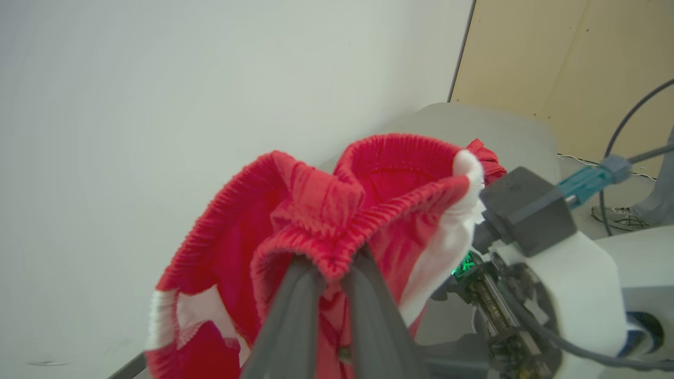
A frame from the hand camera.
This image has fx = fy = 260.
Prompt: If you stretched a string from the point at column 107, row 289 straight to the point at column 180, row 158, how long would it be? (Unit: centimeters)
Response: 24.4 centimeters

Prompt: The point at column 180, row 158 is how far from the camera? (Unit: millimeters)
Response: 432 millimeters

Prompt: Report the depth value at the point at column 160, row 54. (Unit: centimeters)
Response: 35.7 centimeters

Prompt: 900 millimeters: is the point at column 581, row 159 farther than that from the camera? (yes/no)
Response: yes

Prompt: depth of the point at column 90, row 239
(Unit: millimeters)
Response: 359 millimeters

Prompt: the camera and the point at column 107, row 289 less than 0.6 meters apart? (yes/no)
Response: yes

